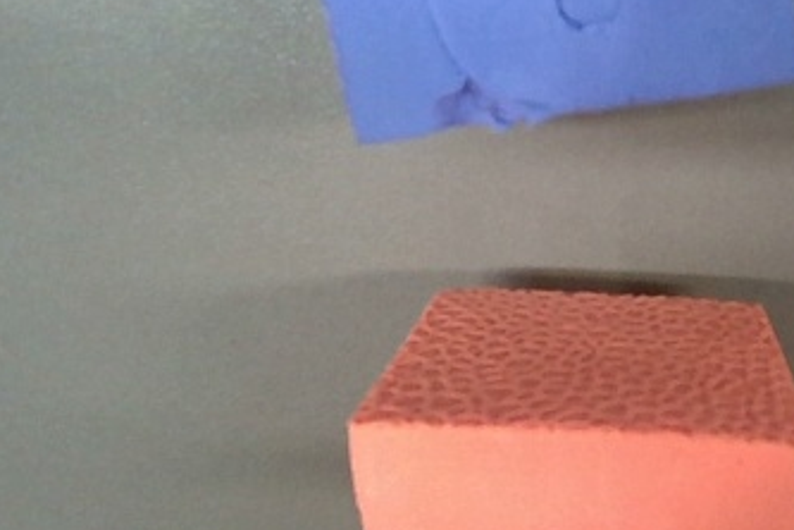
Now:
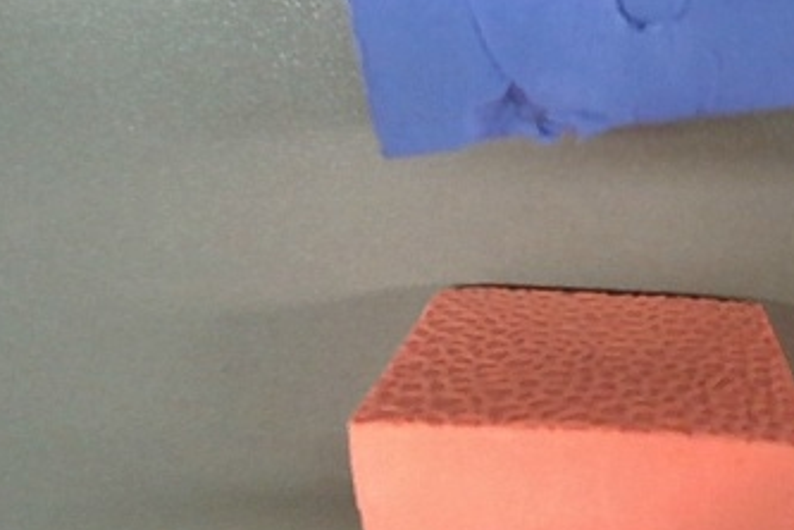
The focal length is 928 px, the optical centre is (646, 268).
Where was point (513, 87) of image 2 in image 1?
[469, 81]
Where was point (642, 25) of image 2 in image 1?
[580, 25]
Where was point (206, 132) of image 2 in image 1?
[212, 126]
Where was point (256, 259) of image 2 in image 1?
[259, 240]
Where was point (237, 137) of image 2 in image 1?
[240, 130]
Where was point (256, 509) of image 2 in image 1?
[262, 471]
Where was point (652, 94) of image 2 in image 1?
[590, 85]
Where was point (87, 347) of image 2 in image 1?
[108, 322]
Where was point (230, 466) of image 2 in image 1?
[238, 431]
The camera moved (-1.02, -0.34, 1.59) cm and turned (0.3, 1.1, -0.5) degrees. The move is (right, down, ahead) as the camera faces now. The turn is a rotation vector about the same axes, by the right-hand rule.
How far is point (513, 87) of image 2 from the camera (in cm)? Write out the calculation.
In image 1: (469, 81)
Lens distortion: small
Corrected for the turn = (469, 81) rotated by (-0.3, -1.1, 0.5) degrees = (452, 84)
Parallax in x = 452 − 513 = -61 px
Pixels from centre = 452 − 646 = -194 px
Depth = (focal length × move right − pixels from centre × move ahead) / parallax = (928 × (-1.02) − (-194) × 1.59) / (-61) = (-946.56 − (-308.46)) / (-61) = -638.1 / (-61) = 10.5 cm
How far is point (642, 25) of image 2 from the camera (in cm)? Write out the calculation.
In image 1: (580, 25)
Lens distortion: small
Corrected for the turn = (580, 25) rotated by (-0.3, -1.1, 0.5) degrees = (564, 29)
Parallax in x = 564 − 642 = -78 px
Pixels from centre = 564 − 646 = -82 px
Depth = (focal length × move right − pixels from centre × move ahead) / parallax = (928 × (-1.02) − (-82) × 1.59) / (-78) = (-946.56 − (-130.38)) / (-78) = -816.18 / (-78) = 10.5 cm
